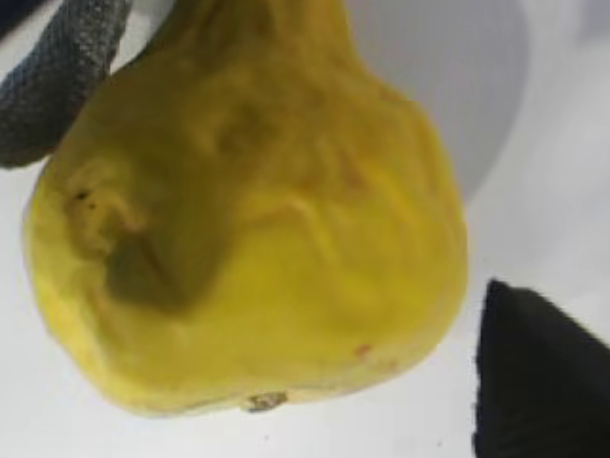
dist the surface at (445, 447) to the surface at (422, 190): 7.9 cm
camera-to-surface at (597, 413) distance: 9.2 cm
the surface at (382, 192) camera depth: 14.2 cm
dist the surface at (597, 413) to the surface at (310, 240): 5.3 cm
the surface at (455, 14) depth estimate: 19.2 cm
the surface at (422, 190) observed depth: 14.8 cm
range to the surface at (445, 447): 20.6 cm
